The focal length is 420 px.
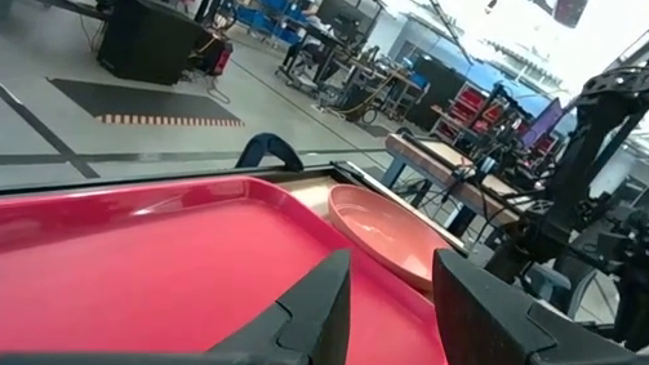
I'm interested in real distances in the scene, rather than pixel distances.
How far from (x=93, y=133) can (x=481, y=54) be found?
14.659ft

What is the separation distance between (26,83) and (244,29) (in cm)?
411.1

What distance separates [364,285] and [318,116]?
488.4 cm

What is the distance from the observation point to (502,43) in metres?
5.047

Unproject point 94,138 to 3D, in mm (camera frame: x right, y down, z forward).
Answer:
(-1249, -237, 2392)

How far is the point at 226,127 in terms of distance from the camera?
3622 millimetres

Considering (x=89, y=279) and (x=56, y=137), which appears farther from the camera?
(x=56, y=137)

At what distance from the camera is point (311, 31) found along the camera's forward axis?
569.7 centimetres

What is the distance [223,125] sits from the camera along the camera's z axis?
361.7 centimetres

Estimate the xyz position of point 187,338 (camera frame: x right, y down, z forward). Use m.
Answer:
(-0.097, 0.112, 0.303)

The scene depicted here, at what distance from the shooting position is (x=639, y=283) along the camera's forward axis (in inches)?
18.68

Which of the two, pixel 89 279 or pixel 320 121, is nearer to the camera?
pixel 89 279

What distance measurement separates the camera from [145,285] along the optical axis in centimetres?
32.9

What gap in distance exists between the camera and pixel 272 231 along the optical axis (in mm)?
507

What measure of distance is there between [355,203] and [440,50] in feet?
17.074

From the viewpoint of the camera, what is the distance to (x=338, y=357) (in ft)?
0.269

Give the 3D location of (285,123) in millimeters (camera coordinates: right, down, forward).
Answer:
(-408, -638, 4601)

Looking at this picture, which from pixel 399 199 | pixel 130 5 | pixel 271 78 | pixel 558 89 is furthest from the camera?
pixel 271 78

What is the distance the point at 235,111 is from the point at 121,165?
194.8 cm

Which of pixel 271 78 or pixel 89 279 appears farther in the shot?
pixel 271 78

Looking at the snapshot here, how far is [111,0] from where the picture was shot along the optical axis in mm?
3657

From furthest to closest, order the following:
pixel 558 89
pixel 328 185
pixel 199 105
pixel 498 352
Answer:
pixel 558 89, pixel 199 105, pixel 328 185, pixel 498 352

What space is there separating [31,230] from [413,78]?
556.0 centimetres
